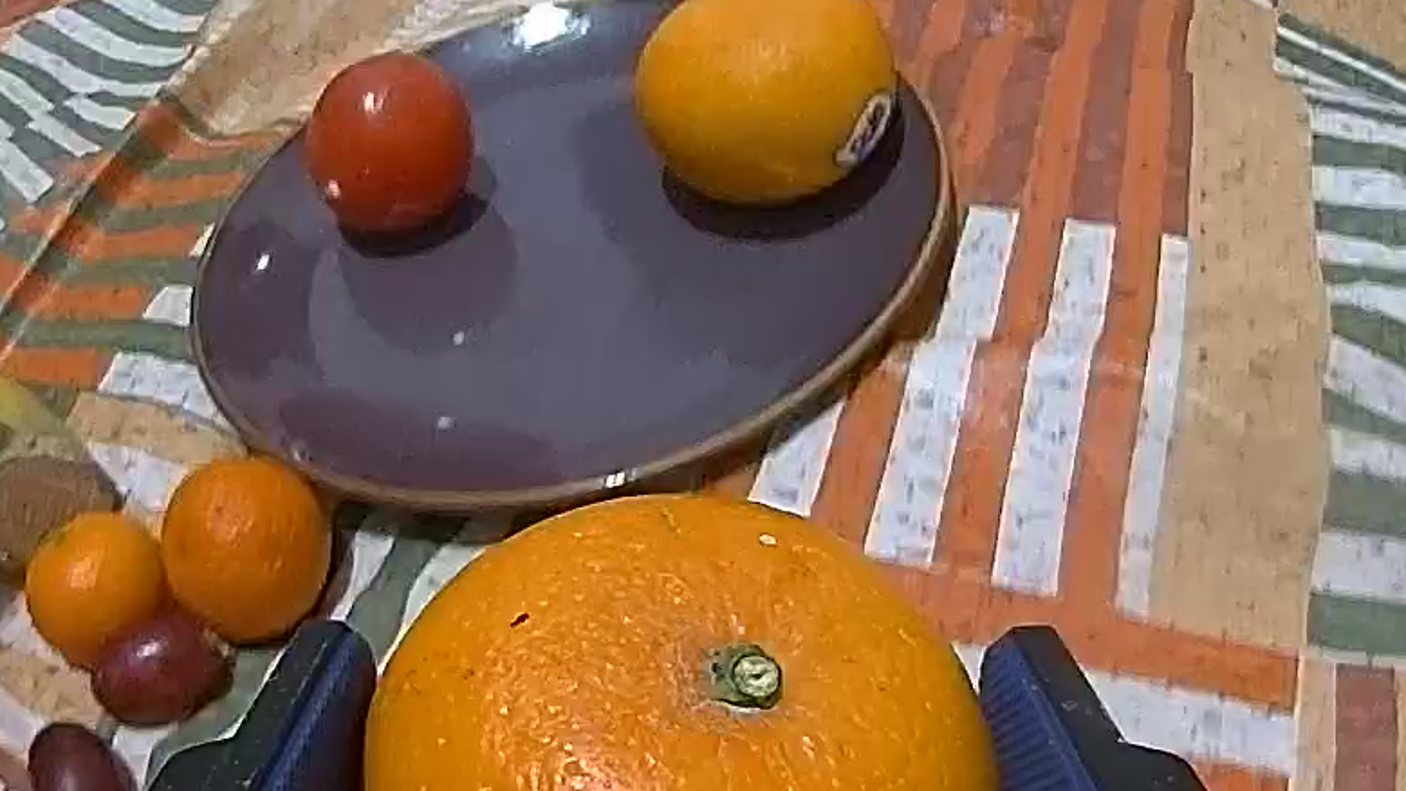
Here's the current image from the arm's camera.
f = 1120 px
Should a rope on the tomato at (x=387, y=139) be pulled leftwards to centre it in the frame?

no

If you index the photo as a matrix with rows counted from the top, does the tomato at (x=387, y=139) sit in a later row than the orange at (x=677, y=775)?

no

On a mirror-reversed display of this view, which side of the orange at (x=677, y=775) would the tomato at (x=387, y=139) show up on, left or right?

right

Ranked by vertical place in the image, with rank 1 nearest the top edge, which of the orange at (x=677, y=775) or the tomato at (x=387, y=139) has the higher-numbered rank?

the orange

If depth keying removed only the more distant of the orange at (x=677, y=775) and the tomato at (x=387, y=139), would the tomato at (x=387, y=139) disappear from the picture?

yes

